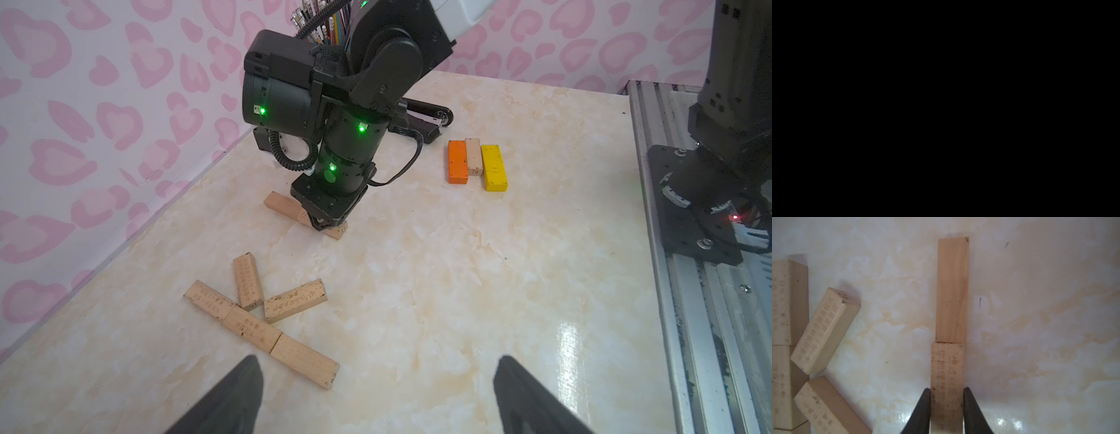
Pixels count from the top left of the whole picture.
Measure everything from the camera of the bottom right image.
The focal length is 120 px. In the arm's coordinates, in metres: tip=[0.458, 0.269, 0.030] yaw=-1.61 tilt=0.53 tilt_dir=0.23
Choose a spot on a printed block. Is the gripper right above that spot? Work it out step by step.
Printed block: at (947, 367)
Spot straight below the gripper: (945, 395)
Offset right in the image ~ 0.002 m
Offset up in the image ~ 0.021 m
Image right, in the arm's axes = (cos(yaw), sin(yaw)) = (cos(-1.61), sin(-1.61)) = (-0.039, -0.999)
Image up, in the arm's axes = (-sin(yaw), cos(yaw)) = (0.999, -0.039)
Move = offset right * image right + offset up * image up = 0.002 * (-0.039, -0.999) + 0.021 * (0.999, -0.039) = (0.021, -0.003) m
New position = tip + move = (0.458, 0.269) + (0.021, -0.003) = (0.479, 0.266) m
Length of the move = sqrt(0.021**2 + (-0.003)**2) = 0.021 m
Lined up (within 0.02 m)? 0.021 >= 0.02, so no
